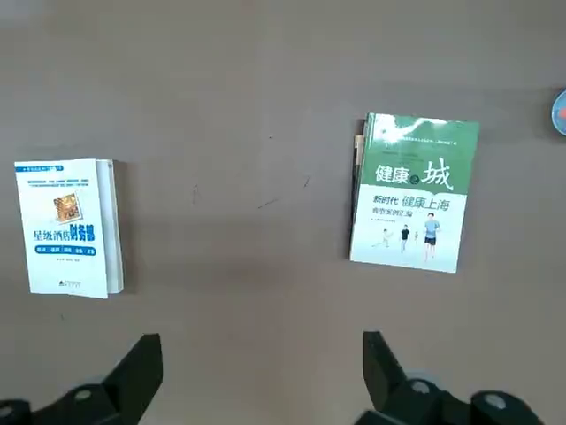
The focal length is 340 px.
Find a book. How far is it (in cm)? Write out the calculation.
Pixel: (411, 181)
Edges: (403, 267), (421, 118)
Size in pixels = sqrt((421 - 403)^2 + (267 - 118)^2) = 150 px
Actual size ≈ 23.9 cm
Depth = focal length * actual size / size in pixels = 340 * 23.9 / 150 = 54.2 cm
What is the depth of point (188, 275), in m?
0.623
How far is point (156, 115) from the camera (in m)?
0.593
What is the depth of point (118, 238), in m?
0.620
